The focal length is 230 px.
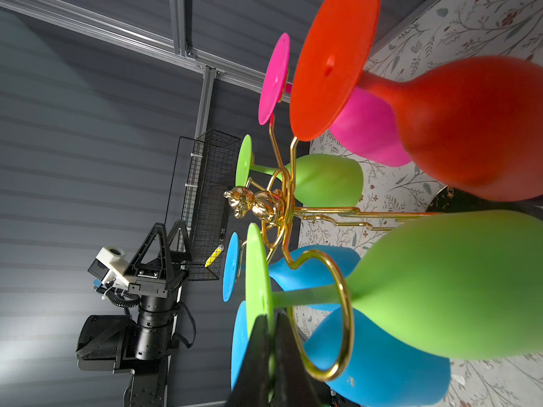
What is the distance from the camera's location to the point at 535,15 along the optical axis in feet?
0.895

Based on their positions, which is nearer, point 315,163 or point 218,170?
point 315,163

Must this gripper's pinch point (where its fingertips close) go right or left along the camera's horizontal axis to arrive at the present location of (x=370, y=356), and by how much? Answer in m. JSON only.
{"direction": "right", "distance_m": 0.074}

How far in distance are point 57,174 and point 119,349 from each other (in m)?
0.510

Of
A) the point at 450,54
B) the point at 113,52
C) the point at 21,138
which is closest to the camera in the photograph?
the point at 450,54

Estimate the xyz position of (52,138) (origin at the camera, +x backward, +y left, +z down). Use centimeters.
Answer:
(-60.9, 58.3, -16.4)

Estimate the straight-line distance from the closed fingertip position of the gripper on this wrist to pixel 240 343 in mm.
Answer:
116

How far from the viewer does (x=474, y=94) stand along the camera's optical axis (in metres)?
0.123

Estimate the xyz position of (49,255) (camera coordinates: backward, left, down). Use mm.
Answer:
(-608, 585, 128)

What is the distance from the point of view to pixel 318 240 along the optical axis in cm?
67.1

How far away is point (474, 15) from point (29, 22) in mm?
993

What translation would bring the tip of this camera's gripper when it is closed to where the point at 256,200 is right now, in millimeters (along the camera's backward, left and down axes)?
(-95, 12, -51)

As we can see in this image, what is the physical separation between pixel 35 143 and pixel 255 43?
2.084ft

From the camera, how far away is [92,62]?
0.638 metres

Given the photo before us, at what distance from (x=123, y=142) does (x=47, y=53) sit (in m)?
0.275

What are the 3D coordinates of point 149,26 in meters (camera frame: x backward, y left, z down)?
(-0.630, 0.340, -0.464)

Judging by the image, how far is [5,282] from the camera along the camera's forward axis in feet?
1.899

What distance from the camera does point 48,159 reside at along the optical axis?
1.986 feet

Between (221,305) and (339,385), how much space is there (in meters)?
0.647

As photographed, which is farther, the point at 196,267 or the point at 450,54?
the point at 196,267

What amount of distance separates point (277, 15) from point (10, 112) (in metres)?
0.711

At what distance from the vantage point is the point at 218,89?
0.754 metres

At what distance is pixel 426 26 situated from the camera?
16.28 inches

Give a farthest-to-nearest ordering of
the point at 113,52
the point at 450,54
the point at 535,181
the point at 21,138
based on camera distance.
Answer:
the point at 113,52, the point at 21,138, the point at 450,54, the point at 535,181

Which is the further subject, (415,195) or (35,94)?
(35,94)

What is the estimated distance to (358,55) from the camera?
0.090 metres

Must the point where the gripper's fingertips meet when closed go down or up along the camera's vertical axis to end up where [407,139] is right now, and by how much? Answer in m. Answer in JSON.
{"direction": "up", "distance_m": 0.089}
